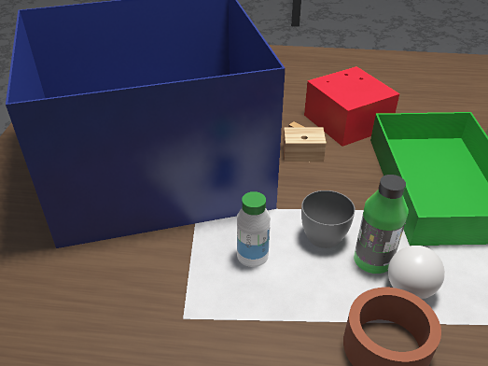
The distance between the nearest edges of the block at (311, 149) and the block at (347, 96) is 31 millimeters.
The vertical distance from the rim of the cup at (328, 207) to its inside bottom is 54 millimeters.
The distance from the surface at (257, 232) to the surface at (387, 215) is 159 millimeters.
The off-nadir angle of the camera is 51 degrees.
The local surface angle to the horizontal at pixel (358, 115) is 90 degrees.
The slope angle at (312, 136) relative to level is 1 degree.
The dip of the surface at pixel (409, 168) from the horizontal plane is 0 degrees.
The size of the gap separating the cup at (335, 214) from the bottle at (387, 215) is 14 millimeters.
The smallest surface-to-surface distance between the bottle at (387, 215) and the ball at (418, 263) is 5 millimeters.
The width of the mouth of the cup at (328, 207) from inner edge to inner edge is 69 millimeters.
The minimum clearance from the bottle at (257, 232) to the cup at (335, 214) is 51 millimeters.
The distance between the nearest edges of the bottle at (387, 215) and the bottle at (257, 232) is 116 millimeters.
